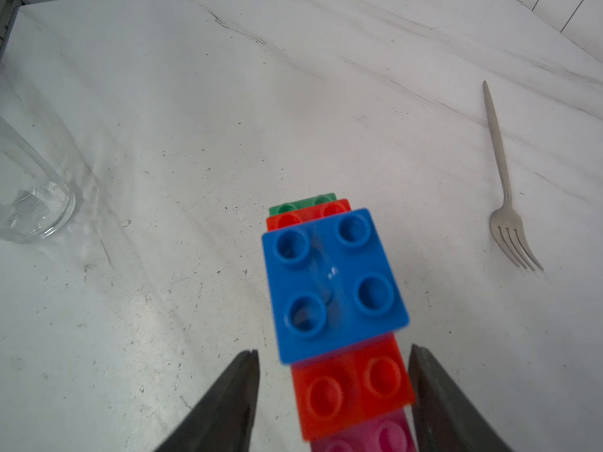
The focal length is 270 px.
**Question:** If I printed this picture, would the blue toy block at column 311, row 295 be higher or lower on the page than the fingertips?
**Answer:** Higher

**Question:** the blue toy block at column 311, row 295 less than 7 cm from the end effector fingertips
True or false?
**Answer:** True

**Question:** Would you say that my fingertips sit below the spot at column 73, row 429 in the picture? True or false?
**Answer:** False

